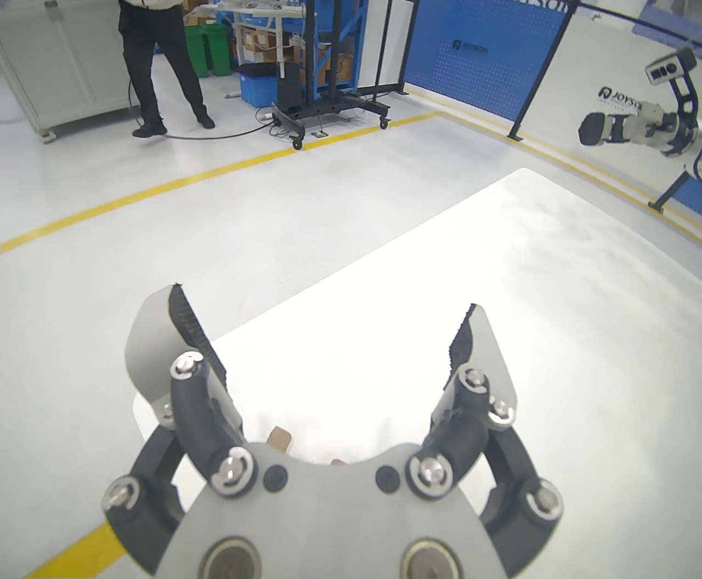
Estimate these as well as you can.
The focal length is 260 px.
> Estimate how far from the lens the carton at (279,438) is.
23.6 centimetres
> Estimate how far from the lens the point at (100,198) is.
144.4 centimetres
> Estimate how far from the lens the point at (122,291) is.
106.4 centimetres
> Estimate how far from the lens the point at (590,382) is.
32.7 centimetres
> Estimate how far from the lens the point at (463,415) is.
7.6 centimetres
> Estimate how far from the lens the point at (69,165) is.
165.8 centimetres
